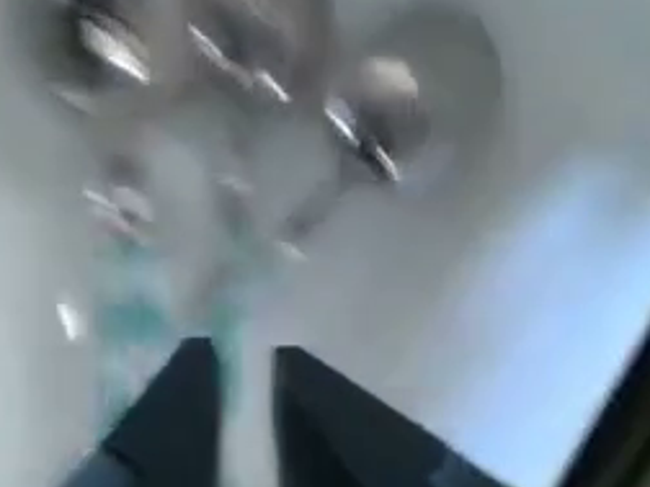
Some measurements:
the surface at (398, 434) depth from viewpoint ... 8 centimetres
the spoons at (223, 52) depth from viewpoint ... 20 centimetres
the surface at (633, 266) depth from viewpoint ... 18 centimetres
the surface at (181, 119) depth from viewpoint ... 20 centimetres
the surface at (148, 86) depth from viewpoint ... 20 centimetres
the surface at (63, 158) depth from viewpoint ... 20 centimetres
